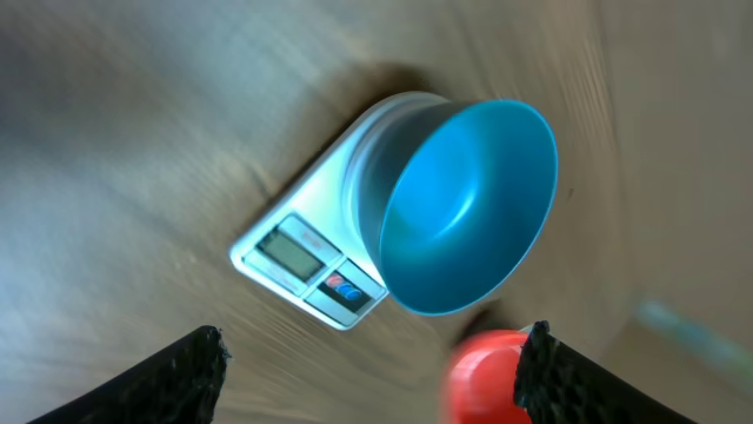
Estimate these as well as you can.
### In which direction and by how much should the end effector translate sideways to align with the scale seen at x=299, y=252? (Unit: centimeters) Answer in JSON. Count right as positive.
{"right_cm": -6.3}

### Tell me the along-axis distance from the gripper's tips to the scale. (Unit: centimeters) Answer in JSON.
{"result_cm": 19.0}

### Along the gripper's forward direction, how far do the fingertips have left to the blue bowl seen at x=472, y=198? (Unit: centimeters) Answer in JSON.
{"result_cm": 25.1}

### Tell me the sideways offset of the blue bowl relative to the end effector. (Unit: centimeters) Answer in JSON. Positive means right.
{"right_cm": 8.7}

